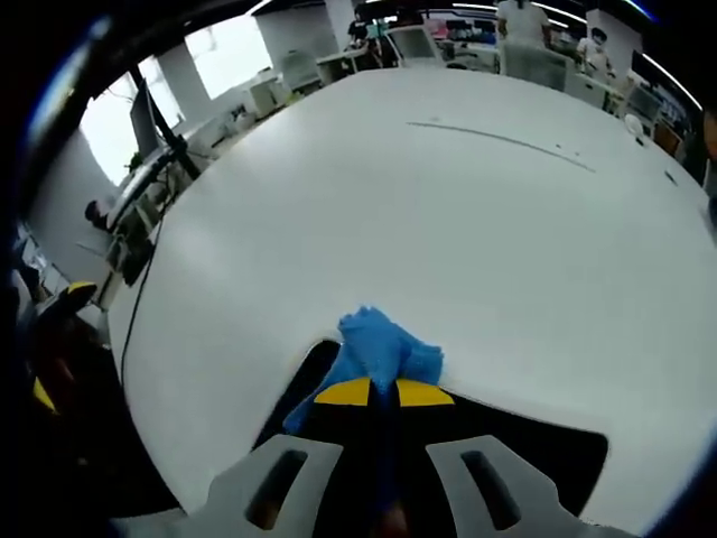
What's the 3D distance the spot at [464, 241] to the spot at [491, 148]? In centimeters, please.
Around 17 cm, point to point.

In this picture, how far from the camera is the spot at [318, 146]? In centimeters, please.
The spot at [318, 146] sits about 32 cm away.

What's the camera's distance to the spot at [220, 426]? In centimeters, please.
The spot at [220, 426] sits about 13 cm away.

